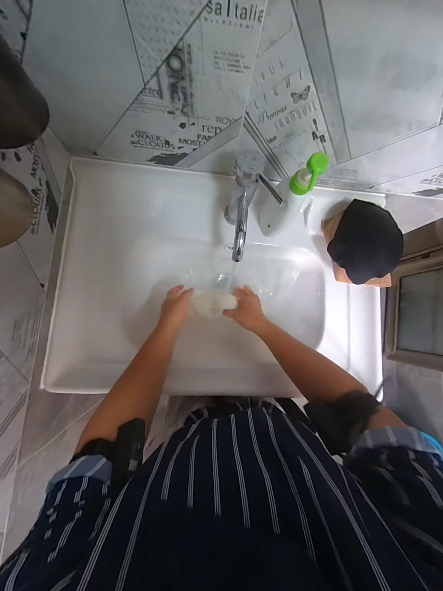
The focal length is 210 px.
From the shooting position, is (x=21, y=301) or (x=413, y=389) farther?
(x=413, y=389)

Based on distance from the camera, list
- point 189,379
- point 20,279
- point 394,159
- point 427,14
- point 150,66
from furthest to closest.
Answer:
point 189,379, point 394,159, point 20,279, point 150,66, point 427,14

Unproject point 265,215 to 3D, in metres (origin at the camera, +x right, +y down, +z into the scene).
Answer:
(0.102, -0.184, 0.474)

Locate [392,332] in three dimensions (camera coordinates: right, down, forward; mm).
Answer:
(1085, 236, 1304)

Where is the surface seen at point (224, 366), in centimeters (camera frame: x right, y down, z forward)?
(1.0, 20.0, 57.7)

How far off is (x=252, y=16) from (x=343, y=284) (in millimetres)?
476

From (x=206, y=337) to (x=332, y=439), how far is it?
0.361 meters

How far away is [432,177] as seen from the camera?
43.0 centimetres

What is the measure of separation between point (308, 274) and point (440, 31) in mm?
386

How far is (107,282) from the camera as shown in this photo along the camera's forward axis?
17.65 inches

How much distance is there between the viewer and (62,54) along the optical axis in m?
0.264

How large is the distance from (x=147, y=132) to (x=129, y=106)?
0.044m

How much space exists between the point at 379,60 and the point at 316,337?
18.22 inches

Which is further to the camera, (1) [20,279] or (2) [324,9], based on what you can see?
(1) [20,279]

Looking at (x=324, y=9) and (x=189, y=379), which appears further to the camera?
(x=189, y=379)

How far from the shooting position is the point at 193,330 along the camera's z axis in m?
0.579

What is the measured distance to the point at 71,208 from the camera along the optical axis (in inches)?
17.22

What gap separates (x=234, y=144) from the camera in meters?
0.374

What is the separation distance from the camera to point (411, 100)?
285mm

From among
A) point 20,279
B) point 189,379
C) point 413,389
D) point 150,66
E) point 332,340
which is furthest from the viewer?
point 413,389

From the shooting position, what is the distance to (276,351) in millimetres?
416

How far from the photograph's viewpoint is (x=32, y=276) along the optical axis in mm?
358

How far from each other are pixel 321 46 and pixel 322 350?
506 millimetres
